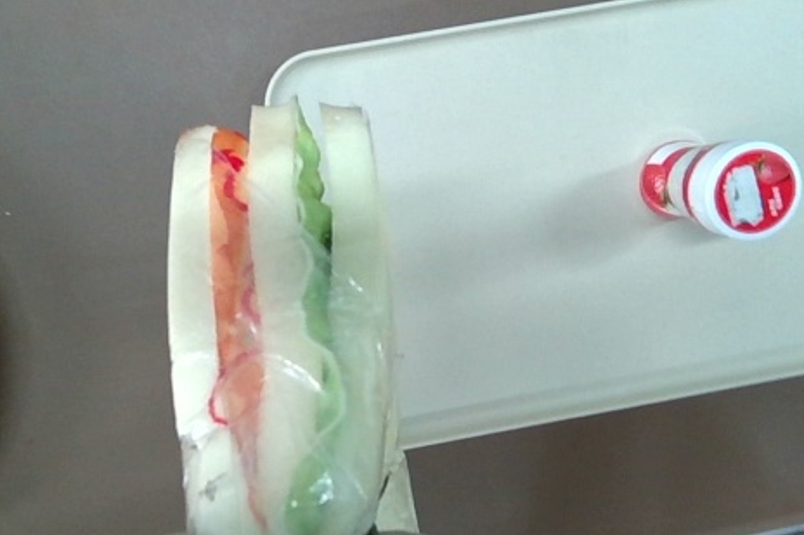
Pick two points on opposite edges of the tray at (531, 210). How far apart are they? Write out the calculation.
True size ≈ 26.5 cm
Opposite edges: (557, 11), (623, 408)
Size in the image = √((623 - 557)² + (408 - 11)²) = 402 px
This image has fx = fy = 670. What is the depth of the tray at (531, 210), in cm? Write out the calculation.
Depth = focal length · true size / size in the image = 670 · 26.5 / 402 = 44.2 cm
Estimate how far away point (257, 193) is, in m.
0.137
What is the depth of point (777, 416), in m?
0.466
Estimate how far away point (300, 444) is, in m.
0.115
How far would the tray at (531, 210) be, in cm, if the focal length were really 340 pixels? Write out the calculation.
Depth = focal length · true size / size in the image = 340 · 26.5 / 402 = 22.4 cm
